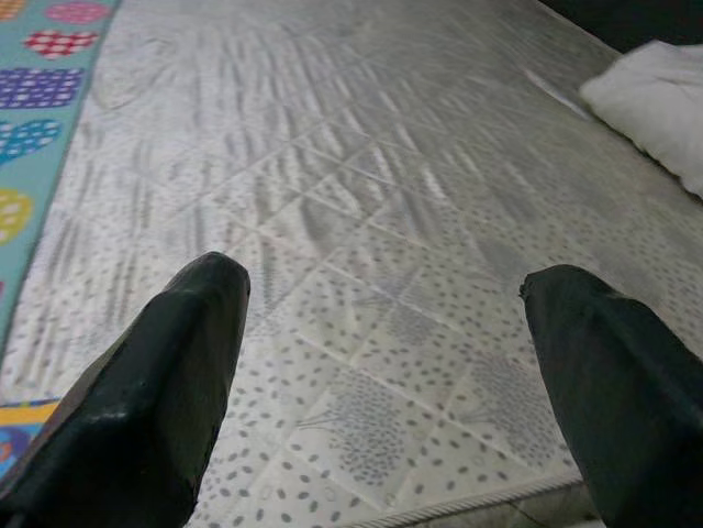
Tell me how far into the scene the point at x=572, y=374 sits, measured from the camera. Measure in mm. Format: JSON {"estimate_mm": 83}
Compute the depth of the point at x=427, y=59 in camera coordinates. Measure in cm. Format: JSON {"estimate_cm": 101.3}
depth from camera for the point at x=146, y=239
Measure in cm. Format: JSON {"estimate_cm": 53.6}
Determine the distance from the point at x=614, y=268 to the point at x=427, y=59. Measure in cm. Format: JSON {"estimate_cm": 65.6}
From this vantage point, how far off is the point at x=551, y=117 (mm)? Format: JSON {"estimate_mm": 889}
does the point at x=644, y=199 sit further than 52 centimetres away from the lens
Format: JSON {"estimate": true}
